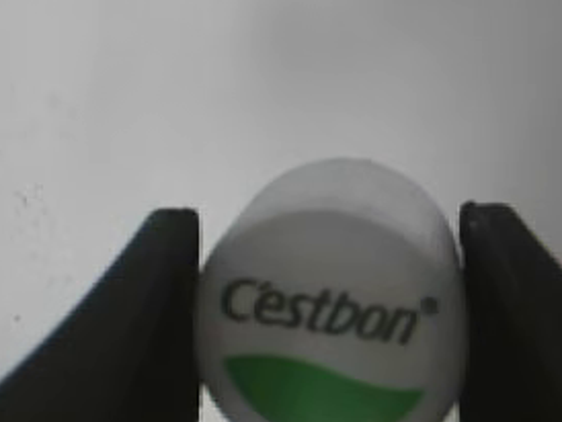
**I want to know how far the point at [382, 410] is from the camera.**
11.5 cm

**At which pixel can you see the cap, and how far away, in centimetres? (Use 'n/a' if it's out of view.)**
[329, 341], 11.4 cm

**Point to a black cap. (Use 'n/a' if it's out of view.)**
n/a

